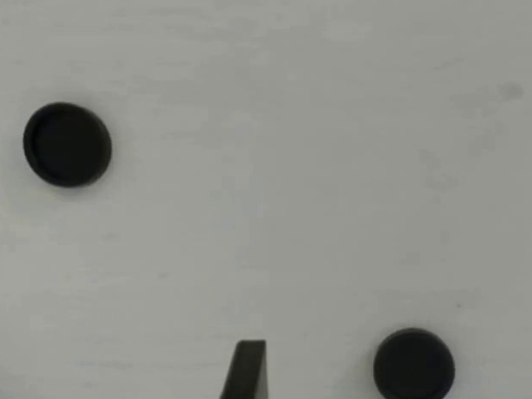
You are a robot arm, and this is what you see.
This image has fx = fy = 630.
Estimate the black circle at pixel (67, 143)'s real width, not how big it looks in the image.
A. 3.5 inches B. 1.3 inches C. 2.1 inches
B. 1.3 inches

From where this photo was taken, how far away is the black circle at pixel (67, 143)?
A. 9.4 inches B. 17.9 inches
A. 9.4 inches

